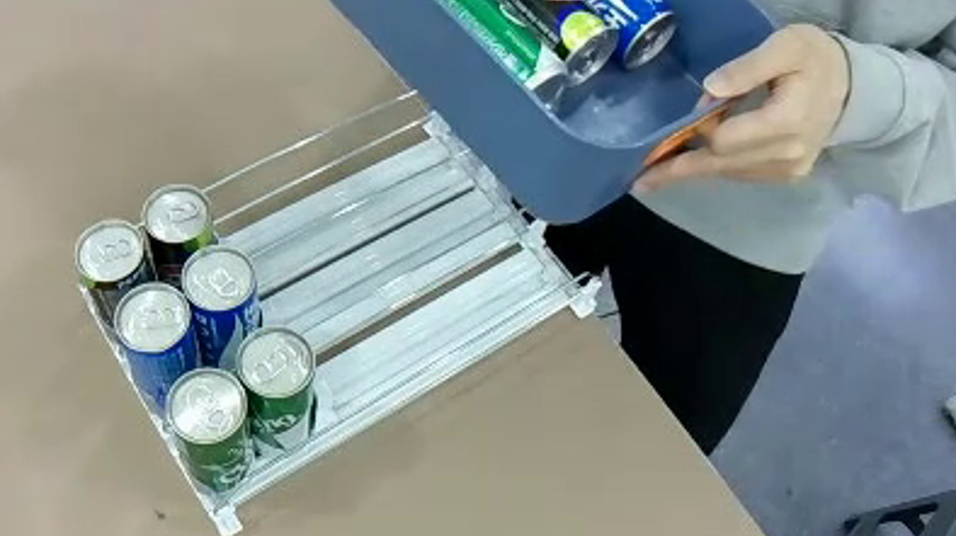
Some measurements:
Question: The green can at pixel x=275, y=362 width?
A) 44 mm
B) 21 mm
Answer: A) 44 mm

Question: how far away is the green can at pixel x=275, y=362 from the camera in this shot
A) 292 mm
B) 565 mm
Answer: B) 565 mm

